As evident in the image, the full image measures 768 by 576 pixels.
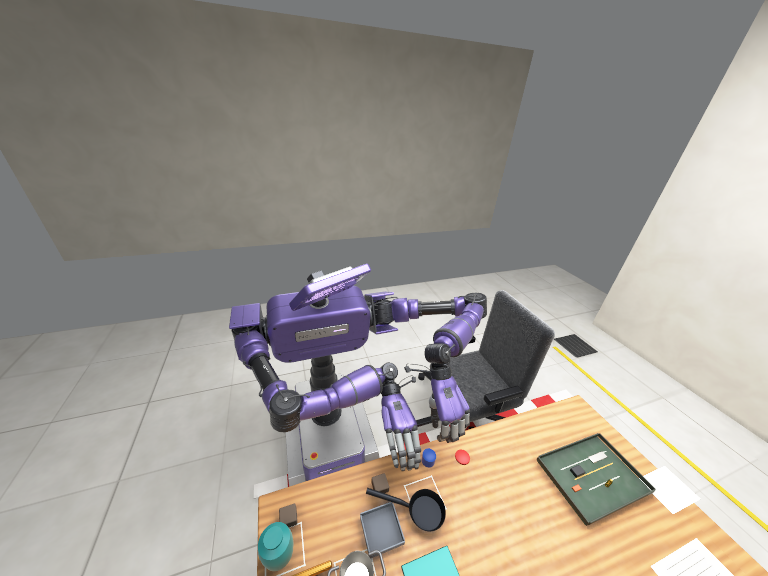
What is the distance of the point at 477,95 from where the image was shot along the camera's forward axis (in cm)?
483.6

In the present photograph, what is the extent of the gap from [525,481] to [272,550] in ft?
3.32

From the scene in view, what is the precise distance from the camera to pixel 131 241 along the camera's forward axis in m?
4.30

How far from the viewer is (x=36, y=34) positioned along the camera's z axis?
10.079 feet

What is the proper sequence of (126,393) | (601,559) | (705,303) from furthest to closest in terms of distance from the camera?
1. (705,303)
2. (126,393)
3. (601,559)

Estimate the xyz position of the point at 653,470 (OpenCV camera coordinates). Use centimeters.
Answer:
(121.5, 82.3, 132.4)

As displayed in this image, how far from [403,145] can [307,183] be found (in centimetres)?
169.9

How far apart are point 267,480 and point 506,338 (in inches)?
71.78

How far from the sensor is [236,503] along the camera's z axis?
1773mm

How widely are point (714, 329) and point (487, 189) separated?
13.478ft

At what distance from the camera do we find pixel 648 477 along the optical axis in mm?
1296

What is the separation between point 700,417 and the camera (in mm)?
2470

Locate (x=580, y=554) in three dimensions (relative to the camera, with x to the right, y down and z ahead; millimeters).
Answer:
(706, 957, 1055)

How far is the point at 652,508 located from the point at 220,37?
5473 millimetres

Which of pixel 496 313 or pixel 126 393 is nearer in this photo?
pixel 496 313

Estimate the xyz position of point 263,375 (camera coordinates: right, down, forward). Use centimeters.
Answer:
(-49.5, 36.0, 120.7)

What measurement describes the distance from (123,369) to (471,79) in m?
5.86

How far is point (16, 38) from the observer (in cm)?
304.4

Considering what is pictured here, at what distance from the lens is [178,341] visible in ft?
9.57

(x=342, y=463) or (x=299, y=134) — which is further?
(x=299, y=134)

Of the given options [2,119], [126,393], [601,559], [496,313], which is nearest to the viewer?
[601,559]

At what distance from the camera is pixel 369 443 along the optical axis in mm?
1949

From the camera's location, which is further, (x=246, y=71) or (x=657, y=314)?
(x=246, y=71)
